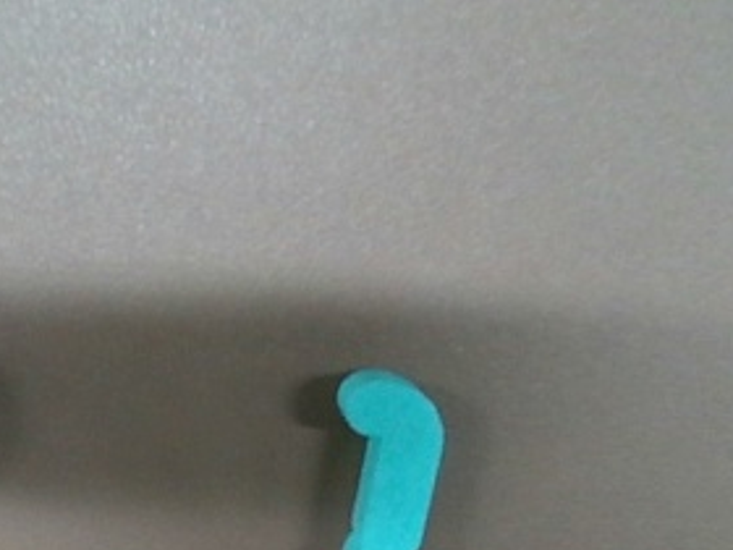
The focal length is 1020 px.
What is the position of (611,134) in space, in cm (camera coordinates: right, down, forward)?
(3.5, -2.0, 15.7)

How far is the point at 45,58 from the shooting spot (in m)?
0.14

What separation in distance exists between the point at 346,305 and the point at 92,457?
0.144ft

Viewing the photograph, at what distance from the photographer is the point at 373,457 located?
14.8cm

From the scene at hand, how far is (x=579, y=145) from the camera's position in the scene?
0.16 meters

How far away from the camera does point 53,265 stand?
0.467ft

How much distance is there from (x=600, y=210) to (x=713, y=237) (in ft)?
0.06

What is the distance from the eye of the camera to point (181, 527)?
0.490ft

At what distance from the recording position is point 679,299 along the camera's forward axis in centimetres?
16.1

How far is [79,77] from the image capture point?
0.14 m

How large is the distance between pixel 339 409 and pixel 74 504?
0.04 meters

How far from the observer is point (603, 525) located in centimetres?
16.3

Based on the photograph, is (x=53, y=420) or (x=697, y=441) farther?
(x=697, y=441)

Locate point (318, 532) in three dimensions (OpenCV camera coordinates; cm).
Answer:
(-0.7, 4.0, 15.4)

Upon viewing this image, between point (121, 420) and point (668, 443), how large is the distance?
0.08 m

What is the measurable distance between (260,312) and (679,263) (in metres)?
0.06

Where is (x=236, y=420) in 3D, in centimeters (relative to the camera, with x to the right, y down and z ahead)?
(-1.9, 2.2, 15.0)

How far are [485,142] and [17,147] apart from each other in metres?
0.07

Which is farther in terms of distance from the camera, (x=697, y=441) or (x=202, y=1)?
(x=697, y=441)

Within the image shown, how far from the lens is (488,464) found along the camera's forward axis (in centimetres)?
15.8
